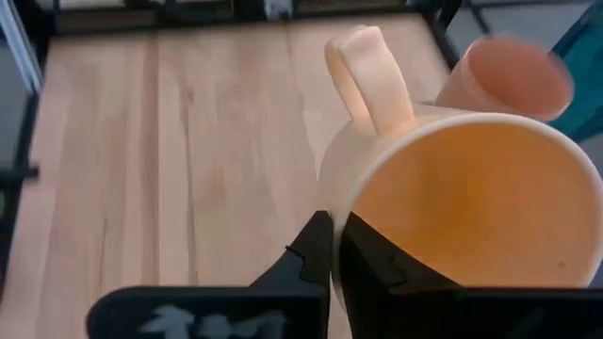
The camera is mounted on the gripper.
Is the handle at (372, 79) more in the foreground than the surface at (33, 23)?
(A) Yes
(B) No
A
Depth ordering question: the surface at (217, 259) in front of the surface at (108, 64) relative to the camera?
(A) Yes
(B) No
A
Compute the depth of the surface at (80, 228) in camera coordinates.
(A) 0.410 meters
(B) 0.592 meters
A
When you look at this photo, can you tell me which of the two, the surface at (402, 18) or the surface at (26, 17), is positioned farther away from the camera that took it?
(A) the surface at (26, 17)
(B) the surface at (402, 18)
B
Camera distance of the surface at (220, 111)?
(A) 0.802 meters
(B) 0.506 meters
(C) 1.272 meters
B
